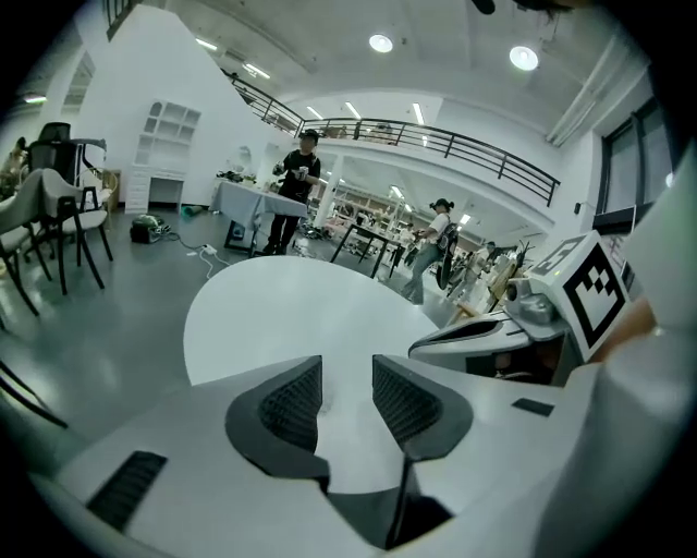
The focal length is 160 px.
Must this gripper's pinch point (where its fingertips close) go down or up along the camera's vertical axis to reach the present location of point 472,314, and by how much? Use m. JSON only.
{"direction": "down", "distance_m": 0.129}

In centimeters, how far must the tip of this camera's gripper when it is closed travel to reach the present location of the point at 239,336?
17.1

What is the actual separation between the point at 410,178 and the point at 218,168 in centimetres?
492.0

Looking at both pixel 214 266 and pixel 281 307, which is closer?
pixel 281 307

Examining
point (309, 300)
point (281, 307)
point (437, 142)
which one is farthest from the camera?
point (437, 142)

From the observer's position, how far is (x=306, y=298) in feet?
1.107

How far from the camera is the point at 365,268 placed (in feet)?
10.918

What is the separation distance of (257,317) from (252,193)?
1.494m

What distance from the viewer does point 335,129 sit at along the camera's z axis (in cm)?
455.0

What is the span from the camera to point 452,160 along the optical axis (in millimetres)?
2949

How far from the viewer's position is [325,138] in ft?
14.493

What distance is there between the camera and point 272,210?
57.12 inches

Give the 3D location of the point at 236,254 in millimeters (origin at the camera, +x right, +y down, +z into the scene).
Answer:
(-1334, -239, 1766)

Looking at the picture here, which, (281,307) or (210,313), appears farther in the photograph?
(281,307)

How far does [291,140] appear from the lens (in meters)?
4.988

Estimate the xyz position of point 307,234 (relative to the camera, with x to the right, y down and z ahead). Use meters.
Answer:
(-0.999, -0.988, 4.004)

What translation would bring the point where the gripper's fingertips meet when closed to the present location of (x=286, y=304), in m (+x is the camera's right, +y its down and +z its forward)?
(-0.120, 0.003, 0.181)

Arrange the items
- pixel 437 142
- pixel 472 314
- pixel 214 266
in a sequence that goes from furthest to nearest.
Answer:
pixel 437 142 > pixel 214 266 > pixel 472 314

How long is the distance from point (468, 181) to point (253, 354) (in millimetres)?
4540

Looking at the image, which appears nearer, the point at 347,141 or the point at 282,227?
the point at 282,227

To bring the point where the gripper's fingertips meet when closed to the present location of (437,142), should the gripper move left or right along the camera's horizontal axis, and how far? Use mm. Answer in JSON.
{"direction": "right", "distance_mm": 2283}

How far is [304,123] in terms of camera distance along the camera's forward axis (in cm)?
484.0

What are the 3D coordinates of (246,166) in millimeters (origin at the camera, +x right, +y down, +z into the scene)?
(-2512, -2696, 3297)

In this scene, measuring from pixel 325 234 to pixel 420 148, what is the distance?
3539mm

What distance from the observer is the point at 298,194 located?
6.746 feet

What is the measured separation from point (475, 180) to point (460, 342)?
4.458 meters

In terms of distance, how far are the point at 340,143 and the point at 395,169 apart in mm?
1882
